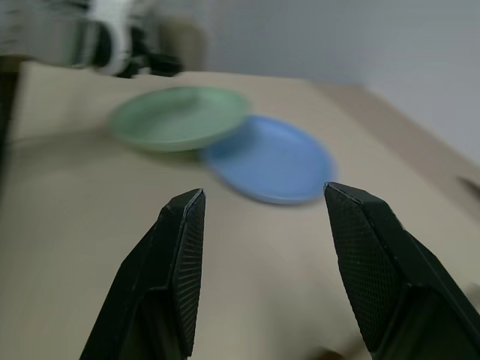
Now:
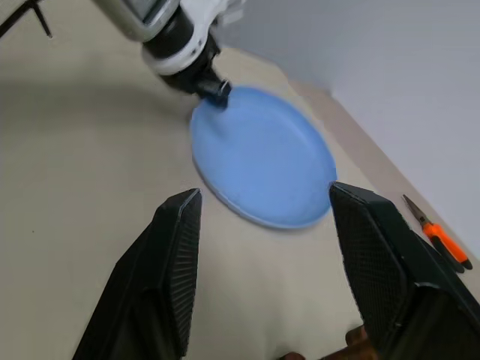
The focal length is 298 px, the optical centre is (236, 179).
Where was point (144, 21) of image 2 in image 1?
moved
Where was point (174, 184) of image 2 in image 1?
[208, 214]
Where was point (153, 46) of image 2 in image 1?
moved
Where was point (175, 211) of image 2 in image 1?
on the gripper
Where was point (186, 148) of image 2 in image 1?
[217, 178]
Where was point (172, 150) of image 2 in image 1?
[205, 182]
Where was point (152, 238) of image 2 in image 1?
on the gripper
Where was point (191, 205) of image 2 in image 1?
on the gripper
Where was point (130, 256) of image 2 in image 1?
on the gripper
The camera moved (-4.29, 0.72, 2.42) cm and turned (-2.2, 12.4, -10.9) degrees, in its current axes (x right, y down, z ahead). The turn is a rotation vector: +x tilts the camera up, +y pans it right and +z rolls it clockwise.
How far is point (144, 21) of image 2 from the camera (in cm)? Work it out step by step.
Same point in image 1: it moved, so can't triangulate
Depth ≈ 22.3 cm
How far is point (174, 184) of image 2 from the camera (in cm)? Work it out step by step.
Same point in image 1: (208, 214)
Lens distortion: small
Without the rotation = (208, 214) rotated by (2.2, -12.4, 10.9) degrees = (136, 191)
Parallax in x = 136 - 174 = -38 px
Pixels from centre = 136 - 236 = -100 px
Depth = (focal length * move right - pixels from centre * move ahead) / parallax = (298 * (-4.29) - (-100) * 2.42) / (-38) = (-1278.42 - (-242)) / (-38) = -1036.42 / (-38) = 27.3 cm
